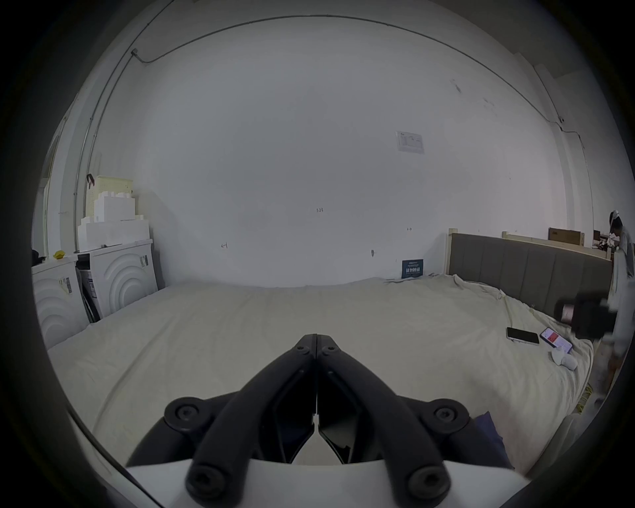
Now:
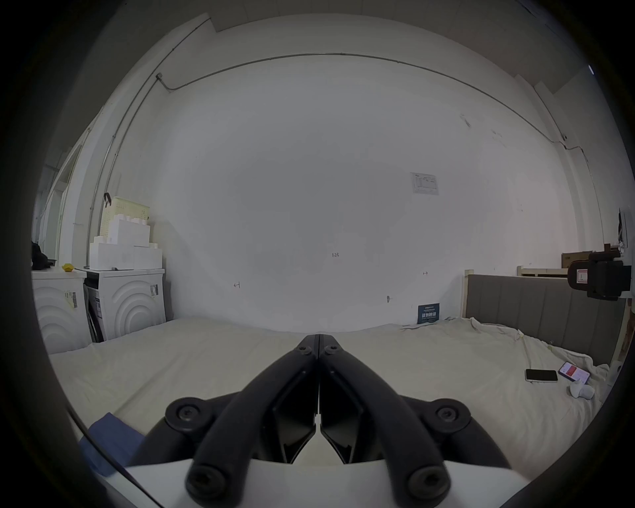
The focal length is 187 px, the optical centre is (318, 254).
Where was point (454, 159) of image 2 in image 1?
[441, 121]
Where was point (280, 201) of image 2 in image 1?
[263, 160]
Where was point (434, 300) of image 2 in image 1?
[418, 256]
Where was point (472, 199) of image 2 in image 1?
[458, 161]
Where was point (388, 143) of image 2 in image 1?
[373, 101]
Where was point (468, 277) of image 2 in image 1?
[452, 235]
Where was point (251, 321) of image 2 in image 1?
[240, 280]
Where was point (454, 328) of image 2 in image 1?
[437, 283]
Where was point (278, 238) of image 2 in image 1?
[263, 196]
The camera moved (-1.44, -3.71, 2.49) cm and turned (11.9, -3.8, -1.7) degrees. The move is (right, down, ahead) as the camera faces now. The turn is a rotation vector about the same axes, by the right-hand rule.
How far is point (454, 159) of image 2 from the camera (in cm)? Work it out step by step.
Same point in image 1: (441, 121)
Lens distortion: too large to triangulate
Depth ≈ 114.9 cm
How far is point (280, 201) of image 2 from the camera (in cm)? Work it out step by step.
Same point in image 1: (263, 160)
Lens distortion: too large to triangulate
Depth ≈ 117.7 cm
